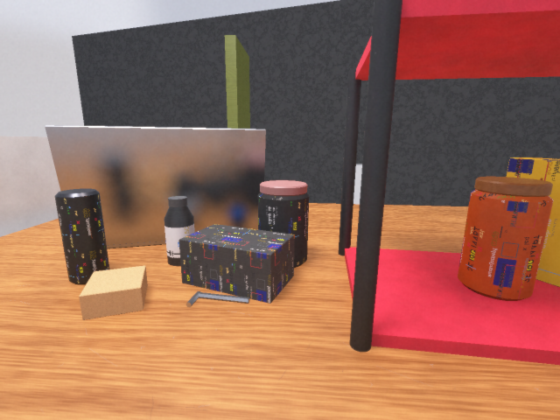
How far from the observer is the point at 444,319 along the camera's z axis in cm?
32.8

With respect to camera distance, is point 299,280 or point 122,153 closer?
point 299,280

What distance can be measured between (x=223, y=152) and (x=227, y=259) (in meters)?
0.238

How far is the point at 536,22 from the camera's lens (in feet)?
0.800

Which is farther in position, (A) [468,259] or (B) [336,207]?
(B) [336,207]

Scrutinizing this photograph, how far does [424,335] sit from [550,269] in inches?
10.08

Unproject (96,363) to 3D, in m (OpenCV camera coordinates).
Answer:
(-0.173, 0.145, 0.279)

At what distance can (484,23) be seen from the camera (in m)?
0.247

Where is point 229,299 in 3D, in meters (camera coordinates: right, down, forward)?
(-0.066, 0.117, 0.385)

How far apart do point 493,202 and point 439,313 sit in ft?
0.481

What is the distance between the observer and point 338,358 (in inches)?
11.36

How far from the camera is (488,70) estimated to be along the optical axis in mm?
409

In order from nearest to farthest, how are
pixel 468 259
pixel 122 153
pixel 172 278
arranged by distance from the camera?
pixel 468 259
pixel 172 278
pixel 122 153

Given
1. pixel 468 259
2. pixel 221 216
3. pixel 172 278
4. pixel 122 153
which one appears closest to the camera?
pixel 468 259

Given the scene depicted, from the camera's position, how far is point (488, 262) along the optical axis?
1.195 feet

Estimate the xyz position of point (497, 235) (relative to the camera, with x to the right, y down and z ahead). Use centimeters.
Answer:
(26.0, 3.1, 35.3)

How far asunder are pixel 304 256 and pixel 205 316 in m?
0.200

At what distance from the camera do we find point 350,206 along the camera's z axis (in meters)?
0.523

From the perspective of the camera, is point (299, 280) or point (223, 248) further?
point (299, 280)

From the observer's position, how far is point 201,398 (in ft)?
0.796

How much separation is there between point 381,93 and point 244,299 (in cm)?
28.5

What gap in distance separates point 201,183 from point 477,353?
18.93 inches

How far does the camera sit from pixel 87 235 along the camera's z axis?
0.415 metres
